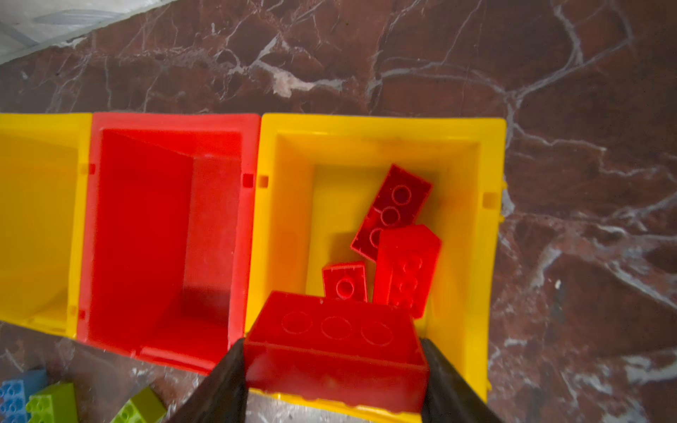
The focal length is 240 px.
How far into the scene is the point at [337, 161], counting from the camera? In inches, please.
=> 7.3 inches
please estimate depth for the point at [209, 89]
In inches, please.
=> 8.9 inches
Tell me how far into the scene the point at [382, 35] sits, measured from the camera. In inches, please.
=> 7.6 inches
Determine whether the point at [446, 111] is positioned at a distance of less than 3 inches from the camera.
=> no
